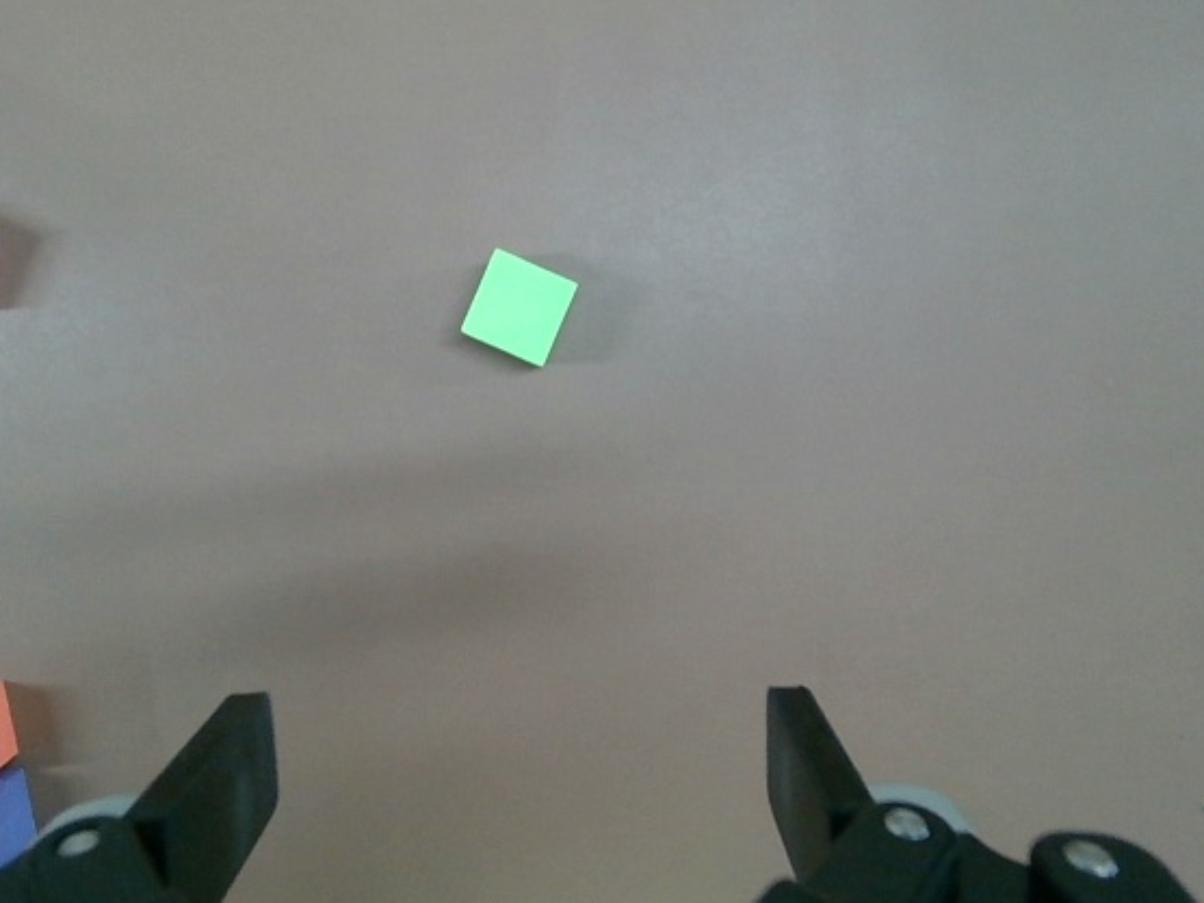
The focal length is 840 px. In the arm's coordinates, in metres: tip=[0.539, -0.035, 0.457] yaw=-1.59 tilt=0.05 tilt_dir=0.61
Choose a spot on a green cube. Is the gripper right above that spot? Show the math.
Green cube: pixel (520, 308)
Spot straight below the gripper: (577, 428)
Error right in the image ≈ -0.036 m
Error up in the image ≈ 0.087 m
Image right, in the arm's axes = (cos(yaw), sin(yaw)) = (cos(-1.59), sin(-1.59)) = (-0.019, -1.000)
Image up, in the arm's axes = (-sin(yaw), cos(yaw)) = (1.000, -0.019)
Move = error right * image right + error up * image up = -0.036 * (-0.019, -1.000) + 0.087 * (1.000, -0.019) = (0.088, 0.034) m
New position = tip + move = (0.539, -0.035) + (0.088, 0.034) = (0.627, -0.001) m
Distance to move = sqrt(0.088^2 + 0.034^2) = 0.094 m
Lined up (within 0.02 m)? 0.094 >= 0.02, so no
